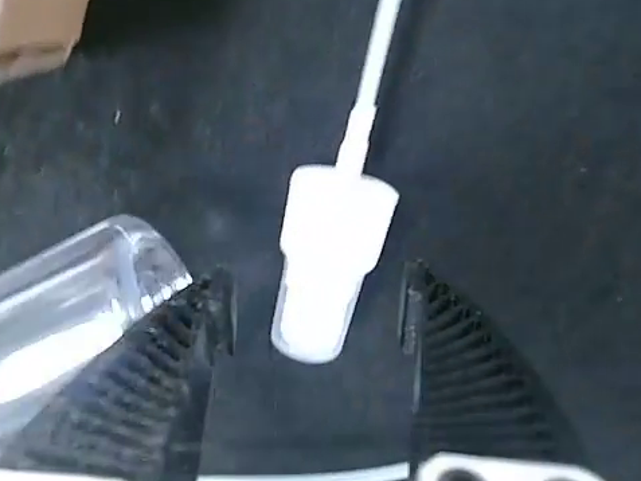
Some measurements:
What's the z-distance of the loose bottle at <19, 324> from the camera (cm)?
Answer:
Roughly 15.2 centimetres from the viewpoint.
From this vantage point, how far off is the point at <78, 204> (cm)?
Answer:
I'd estimate 14.3 centimetres.
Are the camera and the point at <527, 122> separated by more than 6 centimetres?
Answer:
yes
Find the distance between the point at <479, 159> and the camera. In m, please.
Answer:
It's 0.142 metres away.
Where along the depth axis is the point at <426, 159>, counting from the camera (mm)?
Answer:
That's 142 millimetres.
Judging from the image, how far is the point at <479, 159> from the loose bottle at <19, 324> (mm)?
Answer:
My estimate is 119 millimetres.
